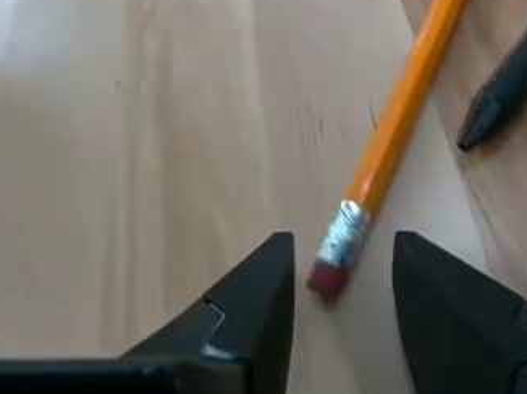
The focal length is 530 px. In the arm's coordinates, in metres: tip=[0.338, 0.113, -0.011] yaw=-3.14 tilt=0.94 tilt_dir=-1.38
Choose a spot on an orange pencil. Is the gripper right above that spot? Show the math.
Orange pencil: at (364, 196)
Where the gripper would land: (356, 265)
Gap right in the image ≈ 0.003 m
Gap up in the image ≈ 0.016 m
Image right, in the arm's axes = (cos(yaw), sin(yaw)) = (cos(-3.14), sin(-3.14)) = (-1.000, -0.002)
Image up, in the arm's axes = (-sin(yaw), cos(yaw)) = (0.002, -1.000)
Move = gap right × image right + gap up × image up = 0.003 × (-1.000, -0.002) + 0.016 × (0.002, -1.000) = (-0.003, -0.016) m
Target = tip + move = (0.338, 0.113) + (-0.003, -0.016) = (0.335, 0.097) m
Distance to move = √((-0.003)² + (-0.016)²) = 0.016 m
Lined up (within 0.02 m)? 0.016 < 0.02, so yes
